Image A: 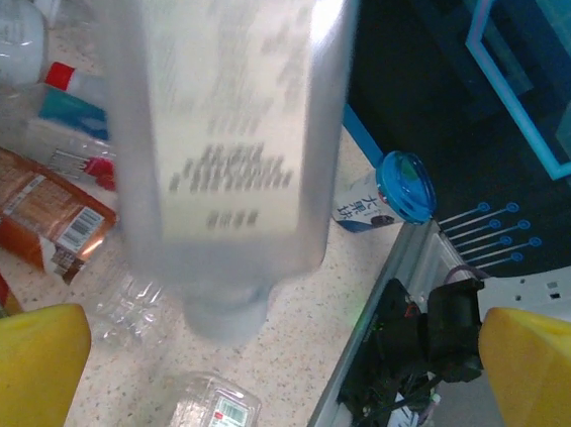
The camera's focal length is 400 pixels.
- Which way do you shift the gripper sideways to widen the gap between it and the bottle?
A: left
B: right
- B
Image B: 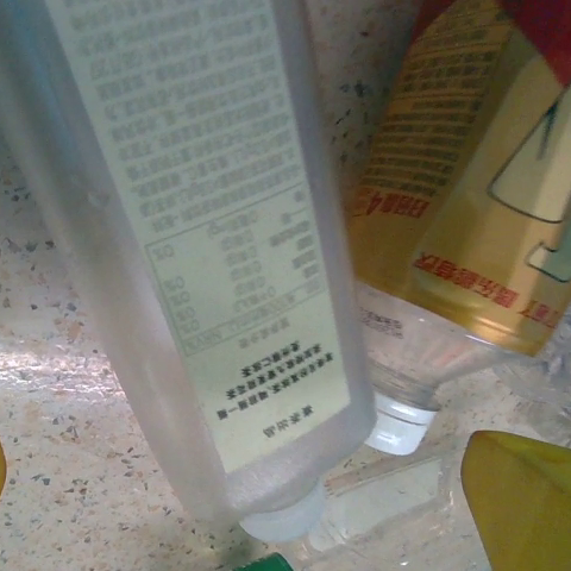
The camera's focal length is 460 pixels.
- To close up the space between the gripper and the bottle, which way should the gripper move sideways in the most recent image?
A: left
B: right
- A
